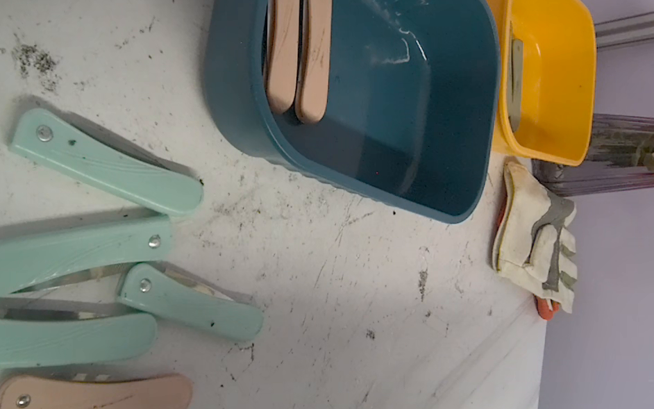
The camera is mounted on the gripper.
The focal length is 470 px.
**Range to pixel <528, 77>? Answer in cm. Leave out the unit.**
58.8

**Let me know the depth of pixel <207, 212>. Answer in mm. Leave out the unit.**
274

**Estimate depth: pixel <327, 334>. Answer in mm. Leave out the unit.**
355

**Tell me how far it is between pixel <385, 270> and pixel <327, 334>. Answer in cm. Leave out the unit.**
8.1

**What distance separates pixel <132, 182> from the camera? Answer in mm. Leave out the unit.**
230

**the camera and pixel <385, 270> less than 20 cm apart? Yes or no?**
No.

